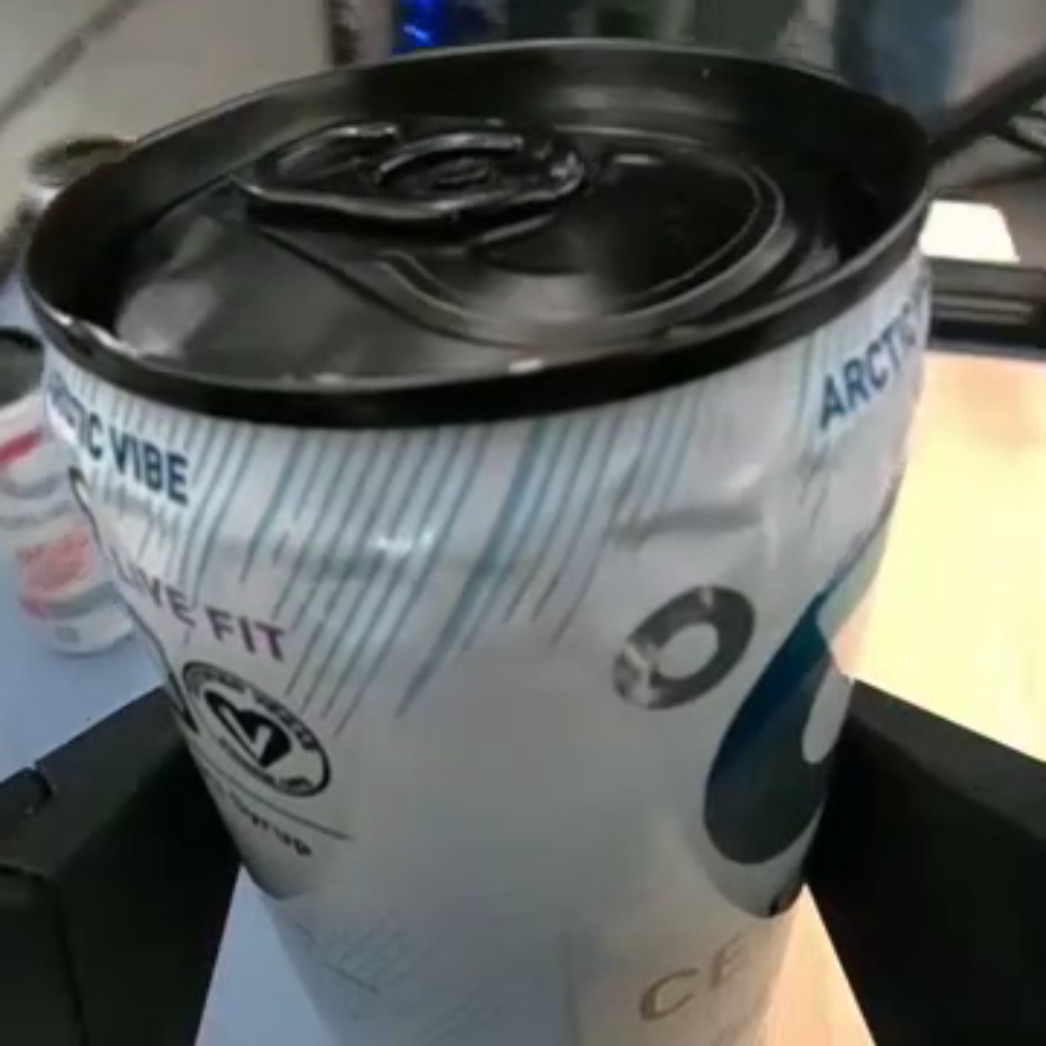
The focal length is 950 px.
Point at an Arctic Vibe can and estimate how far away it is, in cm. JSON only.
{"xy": [475, 553], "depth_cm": 5.4}
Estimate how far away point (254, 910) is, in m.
0.413
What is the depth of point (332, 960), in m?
0.082
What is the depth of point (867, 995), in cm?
8.4
